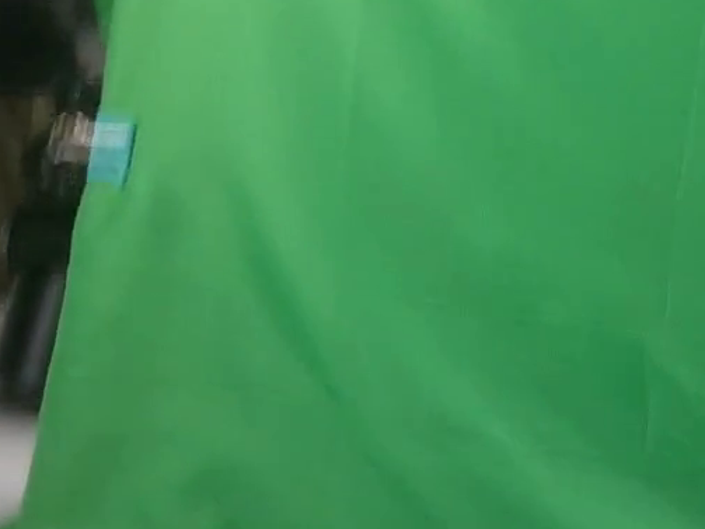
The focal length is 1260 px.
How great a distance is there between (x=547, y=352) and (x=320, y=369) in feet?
0.390

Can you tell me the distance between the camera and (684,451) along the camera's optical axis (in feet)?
2.113

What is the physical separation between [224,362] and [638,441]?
0.220m

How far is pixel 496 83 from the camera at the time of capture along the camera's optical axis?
629 mm

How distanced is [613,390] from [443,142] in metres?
0.155

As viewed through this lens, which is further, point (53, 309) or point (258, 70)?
point (53, 309)

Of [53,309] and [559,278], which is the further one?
[53,309]

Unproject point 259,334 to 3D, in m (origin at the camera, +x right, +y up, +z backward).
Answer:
(-0.047, -0.037, -0.674)

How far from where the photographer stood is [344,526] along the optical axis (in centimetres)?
68.3

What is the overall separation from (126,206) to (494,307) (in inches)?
7.65

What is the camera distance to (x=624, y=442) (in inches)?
25.56

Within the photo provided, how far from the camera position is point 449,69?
633 mm

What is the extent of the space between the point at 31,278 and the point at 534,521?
0.460 m

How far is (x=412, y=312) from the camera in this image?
25.86 inches

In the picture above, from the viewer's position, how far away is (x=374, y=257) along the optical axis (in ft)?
2.151

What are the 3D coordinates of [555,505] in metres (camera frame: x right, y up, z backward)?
(0.106, -0.127, -0.655)

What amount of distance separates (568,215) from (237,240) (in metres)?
0.171

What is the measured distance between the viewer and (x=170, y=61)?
658mm

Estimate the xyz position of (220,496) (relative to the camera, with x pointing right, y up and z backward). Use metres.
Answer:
(-0.069, -0.123, -0.691)

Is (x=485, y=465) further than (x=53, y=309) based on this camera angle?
No

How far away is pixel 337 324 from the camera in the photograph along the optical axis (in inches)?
26.09
